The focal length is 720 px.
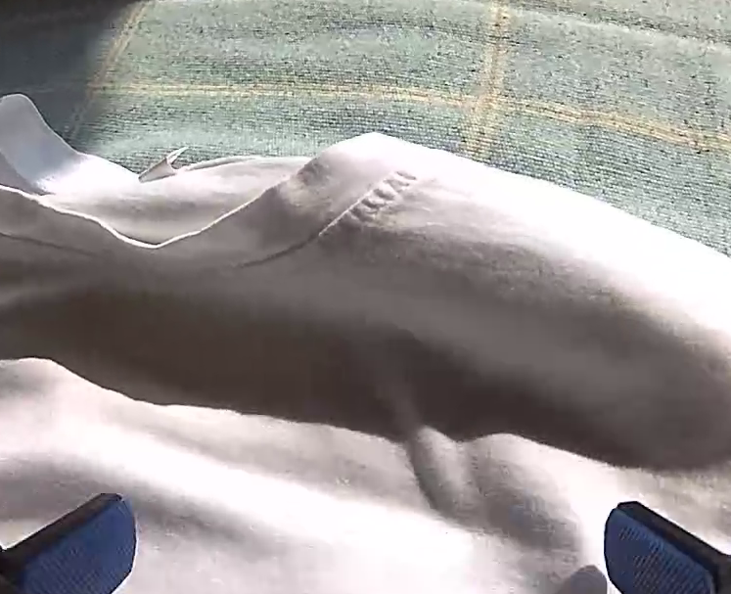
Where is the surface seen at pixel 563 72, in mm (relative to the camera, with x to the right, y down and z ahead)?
(67, -77, 235)

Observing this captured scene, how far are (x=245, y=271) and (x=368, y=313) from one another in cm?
3.4

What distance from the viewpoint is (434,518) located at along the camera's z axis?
172 millimetres

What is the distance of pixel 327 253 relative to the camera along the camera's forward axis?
180 millimetres

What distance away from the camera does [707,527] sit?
0.520ft

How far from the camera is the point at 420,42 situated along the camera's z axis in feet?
0.83

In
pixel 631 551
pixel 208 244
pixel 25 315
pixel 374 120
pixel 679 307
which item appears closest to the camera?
pixel 631 551

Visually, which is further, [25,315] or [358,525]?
[25,315]

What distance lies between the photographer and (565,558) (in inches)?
6.38

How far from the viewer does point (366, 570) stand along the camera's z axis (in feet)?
0.54

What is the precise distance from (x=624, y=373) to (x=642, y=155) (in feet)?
0.27

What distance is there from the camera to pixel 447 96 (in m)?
0.24

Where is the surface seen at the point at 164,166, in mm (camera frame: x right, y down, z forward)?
(-70, -46, 246)

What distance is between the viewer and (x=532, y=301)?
170 mm

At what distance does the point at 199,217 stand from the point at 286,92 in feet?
0.27

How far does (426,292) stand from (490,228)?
0.072 ft

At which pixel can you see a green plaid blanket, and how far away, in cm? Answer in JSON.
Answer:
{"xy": [594, 54], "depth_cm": 23.7}

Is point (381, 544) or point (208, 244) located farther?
point (208, 244)

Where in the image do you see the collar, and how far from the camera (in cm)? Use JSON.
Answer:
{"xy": [164, 210], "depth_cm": 19.5}
